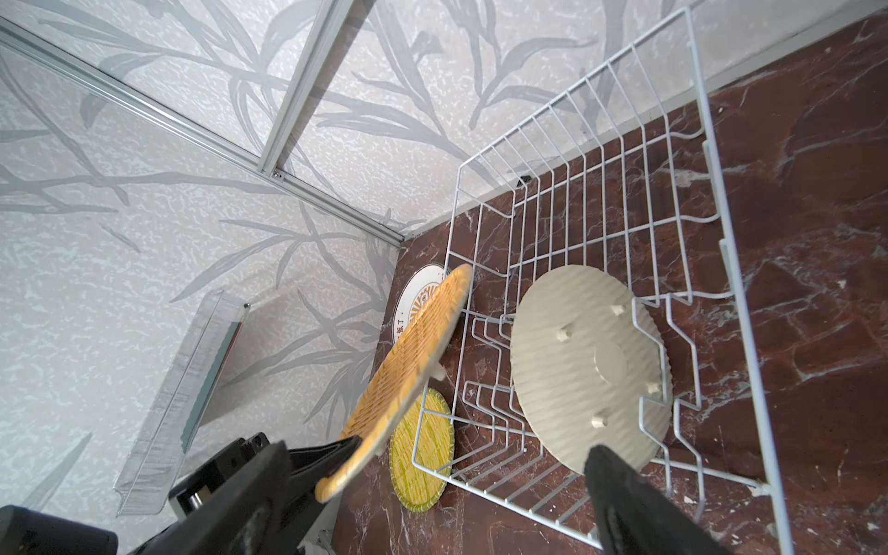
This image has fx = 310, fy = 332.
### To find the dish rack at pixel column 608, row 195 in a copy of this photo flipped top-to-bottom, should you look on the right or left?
Right

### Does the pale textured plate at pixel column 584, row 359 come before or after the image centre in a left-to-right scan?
After

